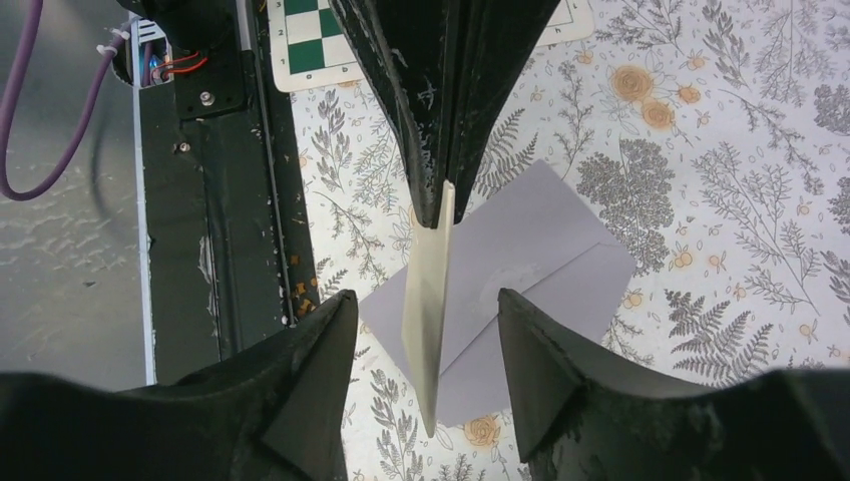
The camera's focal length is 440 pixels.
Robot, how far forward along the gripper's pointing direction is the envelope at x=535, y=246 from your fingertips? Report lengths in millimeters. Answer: About 166mm.
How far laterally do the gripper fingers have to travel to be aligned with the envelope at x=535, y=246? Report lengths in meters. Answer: 0.096m to the right.
